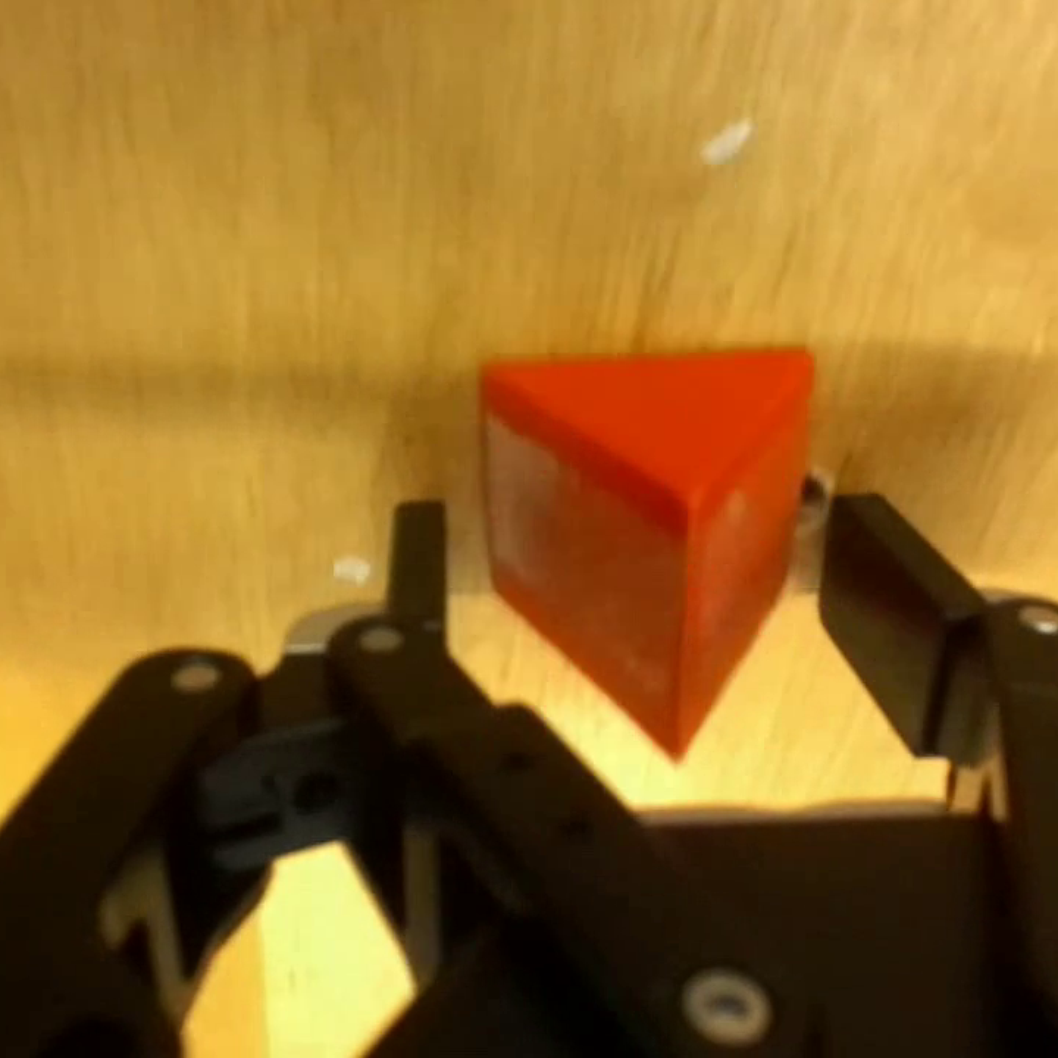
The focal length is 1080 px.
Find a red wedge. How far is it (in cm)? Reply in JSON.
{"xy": [654, 529], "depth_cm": 13.1}
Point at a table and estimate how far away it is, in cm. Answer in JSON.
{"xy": [221, 222], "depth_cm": 13.9}
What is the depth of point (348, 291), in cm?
14.3
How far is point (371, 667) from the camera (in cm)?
11.2
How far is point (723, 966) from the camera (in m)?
0.07
